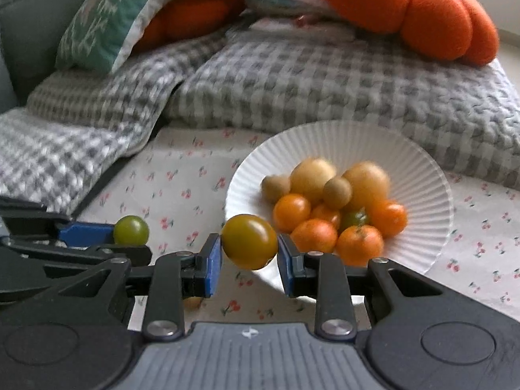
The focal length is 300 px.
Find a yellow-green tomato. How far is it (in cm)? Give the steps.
Position in the image: (249, 241)
Edges: (228, 220), (270, 262)
Apparent size = sqrt((270 - 228)^2 + (262 - 220)^2) = 59 px
Physical size: about 2.8 cm
Distance from the camera = focal length * physical size / apparent size = 300 * 2.8 / 59 = 14.2 cm
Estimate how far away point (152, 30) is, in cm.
52.4
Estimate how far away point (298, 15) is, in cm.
51.0
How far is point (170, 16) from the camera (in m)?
0.520
